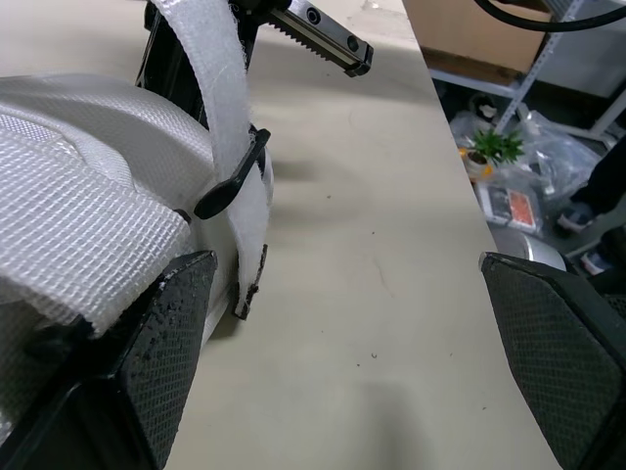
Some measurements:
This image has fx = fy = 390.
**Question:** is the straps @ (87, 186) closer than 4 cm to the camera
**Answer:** No

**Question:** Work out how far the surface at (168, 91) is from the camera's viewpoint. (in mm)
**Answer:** About 122 mm

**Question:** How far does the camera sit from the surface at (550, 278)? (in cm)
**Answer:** About 8 cm

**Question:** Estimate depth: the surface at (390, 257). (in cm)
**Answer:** About 17 cm

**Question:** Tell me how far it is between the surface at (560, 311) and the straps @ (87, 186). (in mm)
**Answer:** About 86 mm

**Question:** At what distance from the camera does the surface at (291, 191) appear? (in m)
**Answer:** About 0.19 m

